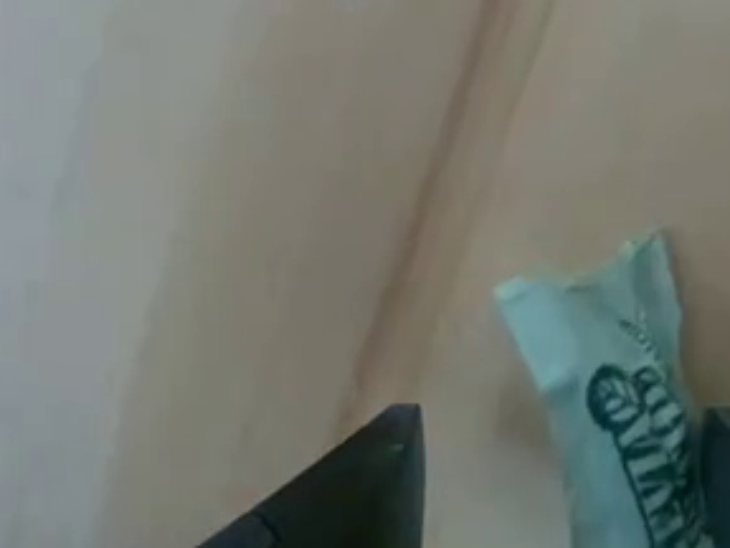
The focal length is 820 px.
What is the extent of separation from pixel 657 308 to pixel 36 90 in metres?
0.089

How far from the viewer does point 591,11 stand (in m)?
0.099

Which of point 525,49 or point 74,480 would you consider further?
point 74,480

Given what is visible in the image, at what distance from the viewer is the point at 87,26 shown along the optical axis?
11.6 cm

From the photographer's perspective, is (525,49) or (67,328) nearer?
(525,49)

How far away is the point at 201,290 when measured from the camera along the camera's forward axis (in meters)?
0.120

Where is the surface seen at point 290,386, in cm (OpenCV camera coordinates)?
(-1.0, 1.6, 12.0)

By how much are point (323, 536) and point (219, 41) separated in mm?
69

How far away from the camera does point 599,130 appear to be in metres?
0.101

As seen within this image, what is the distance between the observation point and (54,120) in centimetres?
12.1

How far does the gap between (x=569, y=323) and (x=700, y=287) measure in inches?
0.70

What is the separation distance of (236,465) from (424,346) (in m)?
0.035

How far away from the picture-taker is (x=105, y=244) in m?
0.123

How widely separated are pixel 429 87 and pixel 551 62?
0.016 meters

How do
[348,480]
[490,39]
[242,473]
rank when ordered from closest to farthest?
[348,480] < [490,39] < [242,473]

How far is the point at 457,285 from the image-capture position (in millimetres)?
110

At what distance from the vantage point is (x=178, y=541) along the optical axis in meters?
0.131

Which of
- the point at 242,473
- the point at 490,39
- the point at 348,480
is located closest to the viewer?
the point at 348,480

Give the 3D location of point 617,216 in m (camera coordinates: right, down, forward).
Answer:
(0.033, -0.007, 0.103)

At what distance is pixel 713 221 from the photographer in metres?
0.100

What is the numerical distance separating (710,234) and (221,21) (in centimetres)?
6.9

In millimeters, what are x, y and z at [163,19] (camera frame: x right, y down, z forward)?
(-26, -33, 113)
